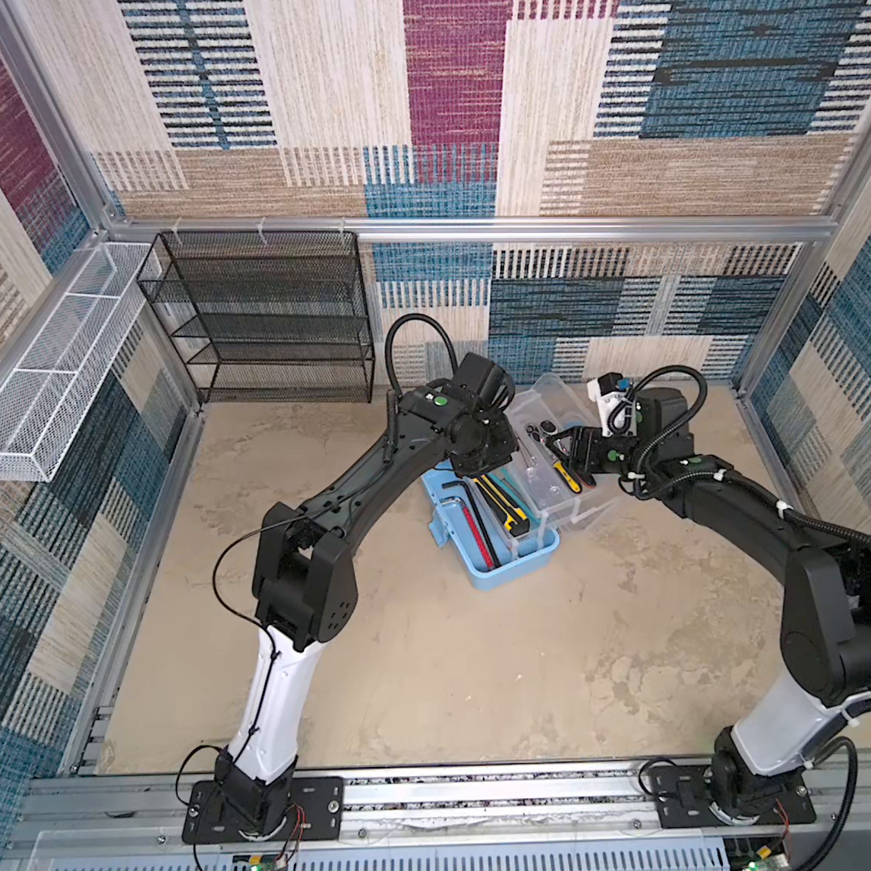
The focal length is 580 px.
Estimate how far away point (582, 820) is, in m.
0.739
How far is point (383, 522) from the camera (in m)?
1.031
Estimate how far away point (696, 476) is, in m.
0.665
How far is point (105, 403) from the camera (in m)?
0.964
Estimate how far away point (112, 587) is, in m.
0.967
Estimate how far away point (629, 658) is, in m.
0.873
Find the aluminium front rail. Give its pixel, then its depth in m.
(566, 805), 0.763 m
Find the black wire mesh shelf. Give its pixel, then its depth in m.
(257, 317), 1.126 m
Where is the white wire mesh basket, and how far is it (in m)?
(102, 300), 0.894 m
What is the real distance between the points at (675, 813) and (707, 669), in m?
0.208
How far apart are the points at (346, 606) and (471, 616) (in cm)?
37.7
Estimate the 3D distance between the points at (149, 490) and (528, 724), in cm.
79.9
